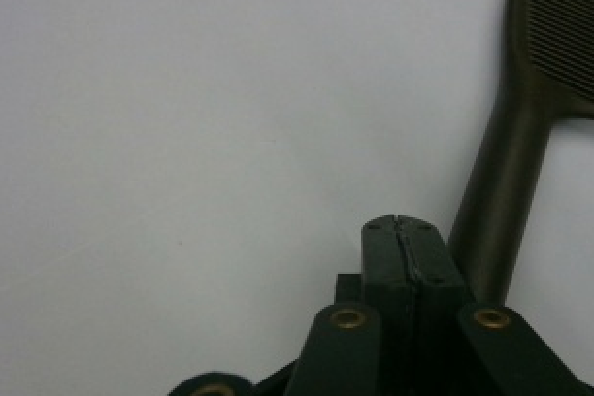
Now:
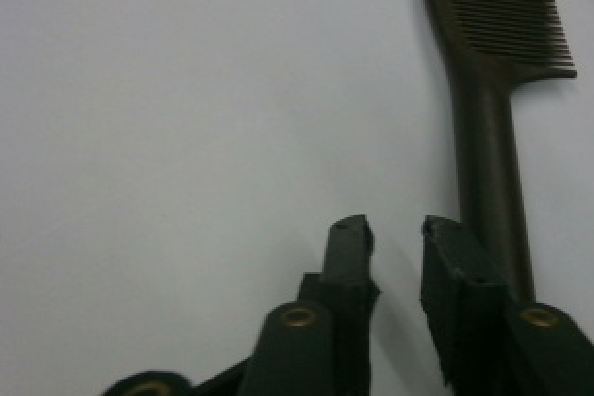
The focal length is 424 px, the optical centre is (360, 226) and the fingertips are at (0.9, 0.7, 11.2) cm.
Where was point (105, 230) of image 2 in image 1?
[118, 256]
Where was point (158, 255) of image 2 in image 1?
[174, 283]
